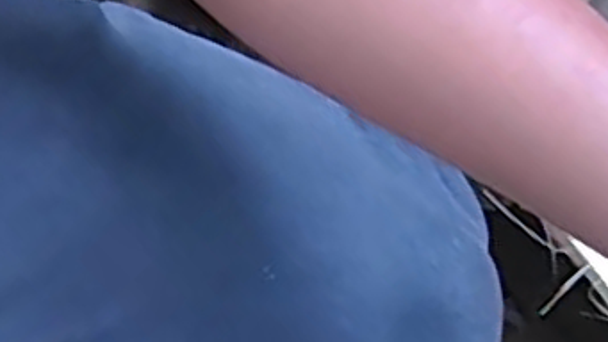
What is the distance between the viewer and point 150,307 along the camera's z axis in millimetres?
449

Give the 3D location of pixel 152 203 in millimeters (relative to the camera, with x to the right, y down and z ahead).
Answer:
(-68, 15, 440)

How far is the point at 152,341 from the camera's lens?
0.45m

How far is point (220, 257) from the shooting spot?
44.7 cm

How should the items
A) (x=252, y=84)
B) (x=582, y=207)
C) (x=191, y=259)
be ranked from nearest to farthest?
(x=582, y=207) < (x=191, y=259) < (x=252, y=84)

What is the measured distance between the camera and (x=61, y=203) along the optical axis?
435 millimetres

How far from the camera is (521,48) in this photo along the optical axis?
286 millimetres

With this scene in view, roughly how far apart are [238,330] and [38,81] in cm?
14.5

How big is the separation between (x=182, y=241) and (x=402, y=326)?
0.354ft

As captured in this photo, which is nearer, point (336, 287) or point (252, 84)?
point (336, 287)

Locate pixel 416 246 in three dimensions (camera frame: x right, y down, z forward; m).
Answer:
(0.052, 0.035, 0.481)

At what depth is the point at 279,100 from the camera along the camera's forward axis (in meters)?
0.50

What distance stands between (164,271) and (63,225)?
1.96 inches

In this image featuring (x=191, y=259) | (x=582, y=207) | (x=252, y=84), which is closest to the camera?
(x=582, y=207)

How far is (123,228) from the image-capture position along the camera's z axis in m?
0.44

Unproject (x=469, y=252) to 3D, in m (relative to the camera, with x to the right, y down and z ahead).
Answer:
(0.079, 0.039, 0.501)

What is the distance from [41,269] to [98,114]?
0.07m

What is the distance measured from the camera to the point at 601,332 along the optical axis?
757mm

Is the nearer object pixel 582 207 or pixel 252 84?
pixel 582 207

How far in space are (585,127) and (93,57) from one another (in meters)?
0.25

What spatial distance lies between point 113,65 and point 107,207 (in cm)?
6.8

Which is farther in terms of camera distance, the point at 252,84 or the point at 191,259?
the point at 252,84

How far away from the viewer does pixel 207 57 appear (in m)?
0.51
